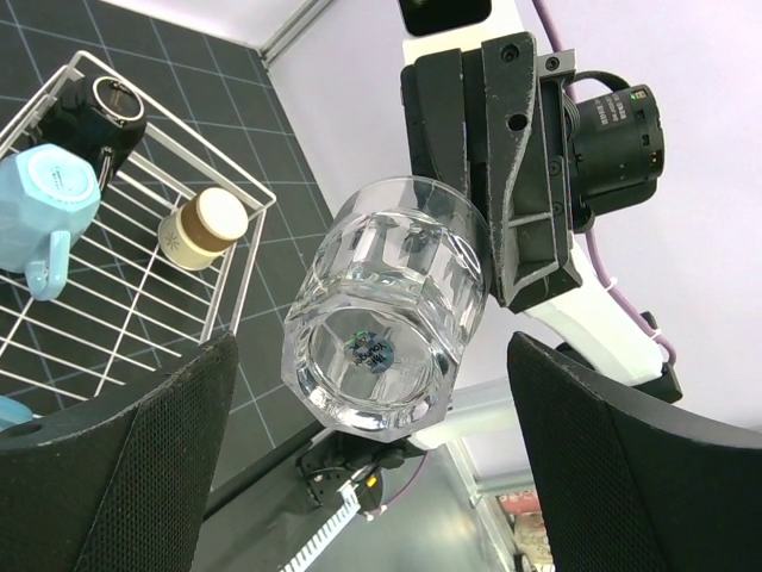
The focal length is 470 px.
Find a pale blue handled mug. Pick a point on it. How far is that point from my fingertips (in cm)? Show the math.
Where the fingertips would meet: pixel (371, 346), depth ≈ 14.9 cm
Pale blue handled mug: pixel (49, 185), depth ≈ 36.6 cm
Forward = object depth - fingertip depth = 36.6 - 14.9 = 21.7 cm
Right of the fingertips ≈ -26.0 cm
Down from the fingertips ≈ -10.0 cm
Total distance = √(forward² + right² + down²) = √(21.7² + (-26.0)² + (-10.0)²) = 35.3 cm
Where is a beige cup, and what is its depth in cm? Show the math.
Location: (199, 231)
Opposite edges: (169, 258), (235, 198)
Size in the image = √((235 - 169)² + (258 - 198)²) = 89 px
Actual size ≈ 10.6 cm
Distance = focal length · actual size / size in the image = 470 · 10.6 / 89 = 56.0 cm
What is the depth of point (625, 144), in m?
0.260
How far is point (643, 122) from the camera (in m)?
0.257
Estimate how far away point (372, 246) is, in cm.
12.8
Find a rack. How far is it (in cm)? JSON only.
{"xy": [131, 312], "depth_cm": 53.1}
